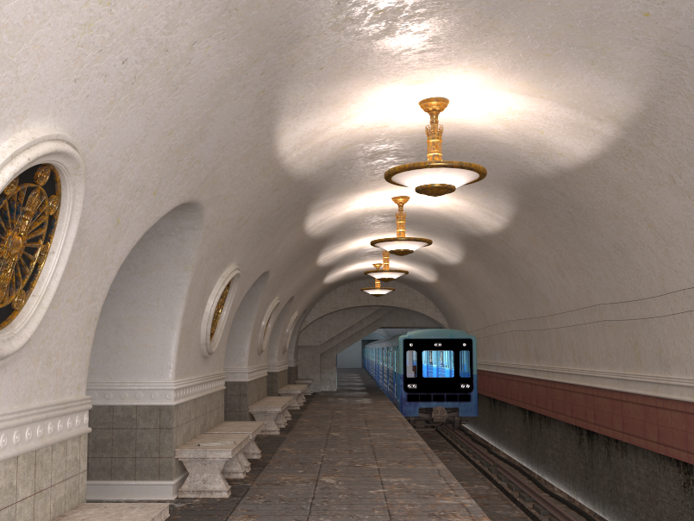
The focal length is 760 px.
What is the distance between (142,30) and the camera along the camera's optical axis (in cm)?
391

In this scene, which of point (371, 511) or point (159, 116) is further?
point (371, 511)

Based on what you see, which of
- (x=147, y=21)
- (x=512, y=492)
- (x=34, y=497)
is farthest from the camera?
(x=512, y=492)

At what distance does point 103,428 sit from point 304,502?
7.40 feet

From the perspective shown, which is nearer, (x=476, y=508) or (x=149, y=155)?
(x=149, y=155)

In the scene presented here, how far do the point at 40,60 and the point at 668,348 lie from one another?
25.5 feet

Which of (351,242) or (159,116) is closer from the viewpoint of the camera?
(159,116)

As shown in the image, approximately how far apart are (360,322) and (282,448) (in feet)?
53.4

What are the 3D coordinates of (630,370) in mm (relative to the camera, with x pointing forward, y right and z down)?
(10165, 3744, 1453)

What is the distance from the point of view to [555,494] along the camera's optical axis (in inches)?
520

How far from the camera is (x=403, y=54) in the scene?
6.36 meters

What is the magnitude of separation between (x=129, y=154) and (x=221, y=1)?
1.16 metres

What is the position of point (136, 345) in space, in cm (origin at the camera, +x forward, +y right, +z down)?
(806, -224, 90)

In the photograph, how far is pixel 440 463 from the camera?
34.1 feet

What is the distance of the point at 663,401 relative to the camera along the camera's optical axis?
360 inches

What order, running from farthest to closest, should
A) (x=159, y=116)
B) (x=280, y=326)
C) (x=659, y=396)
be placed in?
1. (x=280, y=326)
2. (x=659, y=396)
3. (x=159, y=116)

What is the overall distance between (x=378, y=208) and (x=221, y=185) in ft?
21.3

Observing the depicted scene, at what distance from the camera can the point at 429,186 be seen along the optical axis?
24.3ft

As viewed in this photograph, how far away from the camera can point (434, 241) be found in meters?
16.5

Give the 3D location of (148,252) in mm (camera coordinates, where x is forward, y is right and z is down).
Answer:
(7680, -2004, -83)

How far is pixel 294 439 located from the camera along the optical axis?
13.2m

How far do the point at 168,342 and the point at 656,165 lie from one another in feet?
16.9

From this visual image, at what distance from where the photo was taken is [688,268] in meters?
7.91
